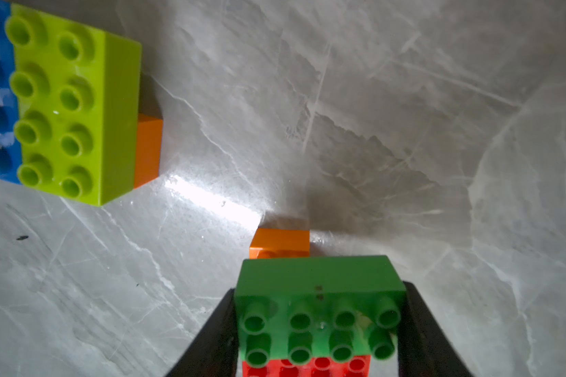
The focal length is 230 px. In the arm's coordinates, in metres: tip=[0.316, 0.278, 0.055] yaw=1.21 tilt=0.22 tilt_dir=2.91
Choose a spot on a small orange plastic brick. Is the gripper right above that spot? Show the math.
Small orange plastic brick: at (274, 242)
Going straight down, the gripper lands at: (302, 302)
Offset right in the picture ≈ -0.017 m
Offset up in the picture ≈ 0.008 m
Picture right, in the arm's axes = (cos(yaw), sin(yaw)) = (cos(1.21), sin(1.21)) = (0.353, 0.936)
Picture up, in the arm's axes = (-sin(yaw), cos(yaw)) = (-0.936, 0.353)
Move = offset right × picture right + offset up × picture up = -0.017 × (0.353, 0.936) + 0.008 × (-0.936, 0.353) = (-0.013, -0.013) m
Goal = tip + move = (0.316, 0.278) + (-0.013, -0.013) = (0.303, 0.265) m
Distance to move = √((-0.013)² + (-0.013)²) = 0.018 m
Lined up (within 0.02 m)? 0.018 < 0.02, so yes
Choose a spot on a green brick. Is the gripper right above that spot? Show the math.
Green brick: at (317, 306)
Going straight down, the gripper lands at: (302, 302)
Offset right in the picture ≈ 0.006 m
Offset up in the picture ≈ 0.008 m
Picture right, in the arm's axes = (cos(yaw), sin(yaw)) = (cos(1.21), sin(1.21)) = (0.353, 0.936)
Picture up, in the arm's axes = (-sin(yaw), cos(yaw)) = (-0.936, 0.353)
Move = offset right × picture right + offset up × picture up = 0.006 × (0.353, 0.936) + 0.008 × (-0.936, 0.353) = (-0.005, 0.008) m
Goal = tip + move = (0.316, 0.278) + (-0.005, 0.008) = (0.311, 0.286) m
Distance to move = √((-0.005)² + 0.008²) = 0.009 m
Lined up (within 0.02 m)? 0.009 < 0.02, so yes
